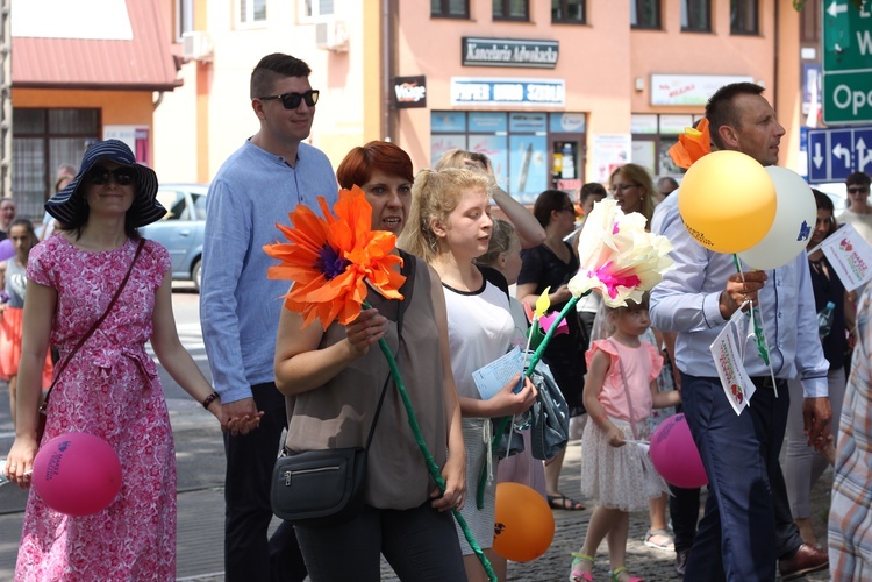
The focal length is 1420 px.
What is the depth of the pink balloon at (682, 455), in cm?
613.3
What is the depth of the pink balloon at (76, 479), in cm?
467.6
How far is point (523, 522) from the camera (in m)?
5.293
